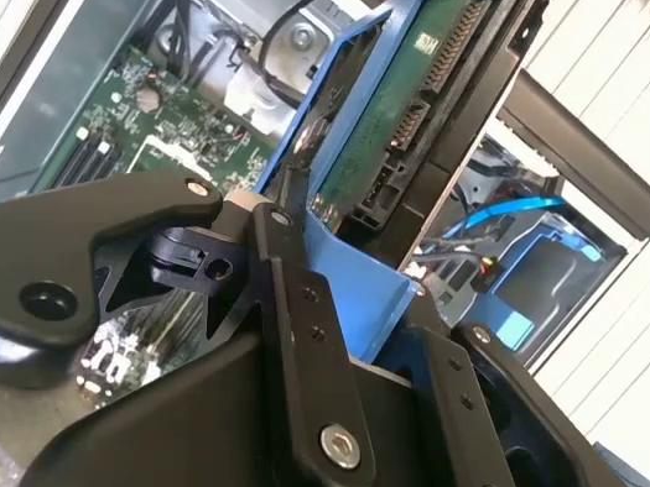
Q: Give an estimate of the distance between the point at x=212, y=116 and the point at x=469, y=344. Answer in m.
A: 0.382
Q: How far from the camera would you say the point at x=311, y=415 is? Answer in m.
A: 0.069
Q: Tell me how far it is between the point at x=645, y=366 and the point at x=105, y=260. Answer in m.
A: 0.734
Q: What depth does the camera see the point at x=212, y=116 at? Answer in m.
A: 0.445
